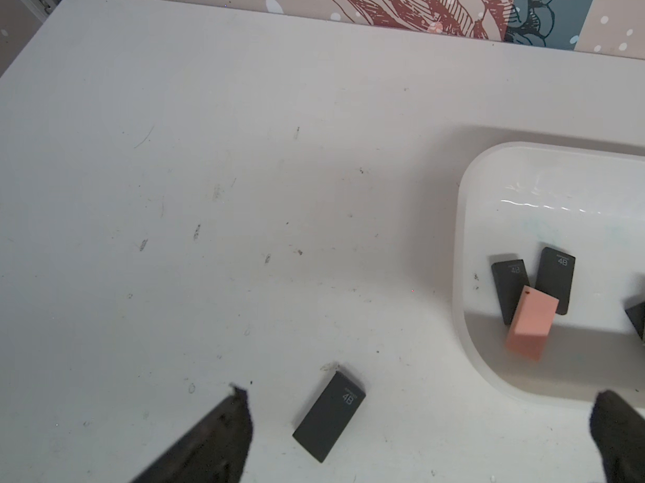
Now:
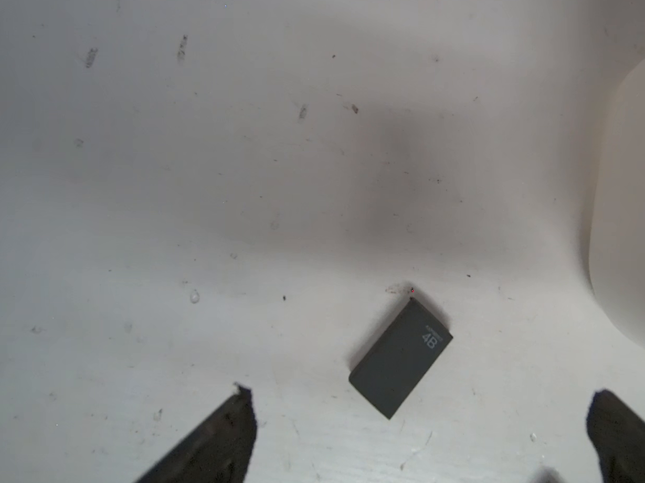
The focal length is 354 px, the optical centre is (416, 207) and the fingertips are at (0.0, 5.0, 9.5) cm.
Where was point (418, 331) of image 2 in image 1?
[340, 393]
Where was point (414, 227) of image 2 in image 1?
[339, 323]
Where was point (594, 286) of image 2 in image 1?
[461, 346]
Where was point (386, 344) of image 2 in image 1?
[317, 406]
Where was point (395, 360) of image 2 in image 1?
[323, 416]
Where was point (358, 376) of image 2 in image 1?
[299, 432]
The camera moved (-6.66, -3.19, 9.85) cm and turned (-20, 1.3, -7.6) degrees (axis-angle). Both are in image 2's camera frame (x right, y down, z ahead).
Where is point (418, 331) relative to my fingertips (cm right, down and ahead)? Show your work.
In image 1: (340, 393)
Lens distortion: small
Without the rotation = (340, 393) rotated by (20, -1.3, 7.6) degrees = (326, 245)
Shift in x = 326 - 418 = -92 px
Pixels from centre = 326 - 416 = -90 px
Depth = (focal length * move right - pixels from centre * move ahead) / shift = (354 * (-6.66) - (-90) * 9.85) / (-92) = (-2357.64 - (-886.5)) / (-92) = -1471.14 / (-92) = 16.0 cm
Right of the camera ≈ 0.1 cm
Down from the camera ≈ 5.2 cm
From the fingertips = (right, down, depth) - fingertips = (0.1, 5.2, 16.0) - (0.0, 5.0, 9.5) = (0.1, 0.2, 6.5) cm
If I closed now, would that point be between the fingertips? no
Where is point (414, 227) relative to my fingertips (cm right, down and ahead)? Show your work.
In image 1: (339, 323)
Lens distortion: small
Without the rotation = (339, 323) rotated by (20, -1.3, 7.6) degrees = (328, 185)
Shift in x = 328 - 414 = -86 px
Pixels from centre = 328 - 416 = -88 px
Depth = (focal length * move right - pixels from centre * move ahead) / shift = (354 * (-6.66) - (-88) * 9.85) / (-86) = (-2357.64 - (-866.8)) / (-86) = -1490.84 / (-86) = 17.3 cm
Right of the camera = (x - centre x) * depth / focal length = (414 - 416) * 17.3 / 354 = -0.1 cm
Down from the camera = (y - centre y) * depth / focal length = (227 - 207) * 17.3 / 354 = 1.0 cm
From the fingertips = (right, down, depth) - fingertips = (-0.1, 1.0, 17.3) - (0.0, 5.0, 9.5) = (-0.1, -4.0, 7.8) cm
If I closed now, would that point be between the fingertips? no
